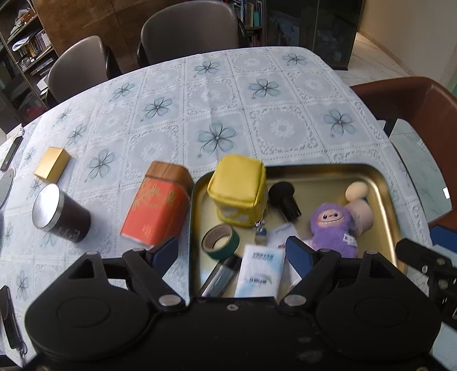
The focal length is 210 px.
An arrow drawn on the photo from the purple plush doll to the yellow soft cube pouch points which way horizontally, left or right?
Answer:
left
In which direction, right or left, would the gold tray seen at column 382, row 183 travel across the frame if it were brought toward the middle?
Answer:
left
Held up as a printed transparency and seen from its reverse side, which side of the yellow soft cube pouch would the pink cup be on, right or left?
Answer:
left
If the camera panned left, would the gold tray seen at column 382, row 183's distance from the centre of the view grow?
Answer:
yes
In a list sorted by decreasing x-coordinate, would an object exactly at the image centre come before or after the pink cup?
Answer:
after
